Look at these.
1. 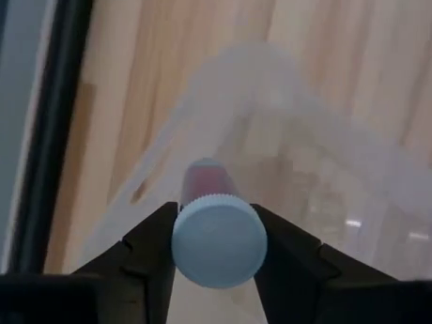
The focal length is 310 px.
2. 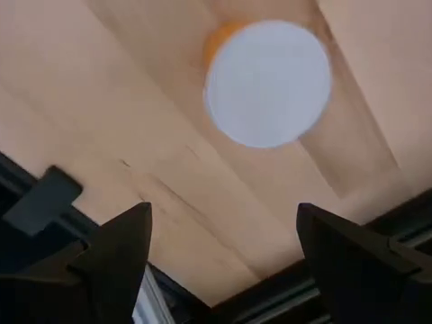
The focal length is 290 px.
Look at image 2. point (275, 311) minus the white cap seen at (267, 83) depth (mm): 136
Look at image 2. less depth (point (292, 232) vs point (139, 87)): point (139, 87)
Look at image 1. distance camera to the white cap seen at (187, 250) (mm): 80
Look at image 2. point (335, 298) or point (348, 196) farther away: point (348, 196)
